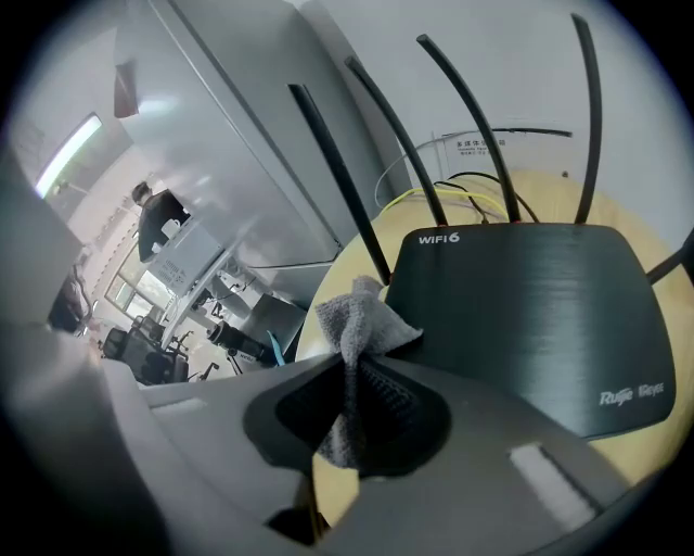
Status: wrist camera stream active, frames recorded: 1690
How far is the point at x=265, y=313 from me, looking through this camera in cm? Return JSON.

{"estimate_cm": 68.8}

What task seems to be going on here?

Wiping or dusting a router

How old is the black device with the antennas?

The photo can't show how old it is.

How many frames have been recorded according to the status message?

The status message says 1690 frames have been recorded.

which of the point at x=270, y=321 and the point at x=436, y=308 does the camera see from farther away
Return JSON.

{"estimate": "point at x=270, y=321"}

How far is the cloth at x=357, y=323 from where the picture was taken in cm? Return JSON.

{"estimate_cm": 10.8}

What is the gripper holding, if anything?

The gripper is holding a grey cloth between its jaws.

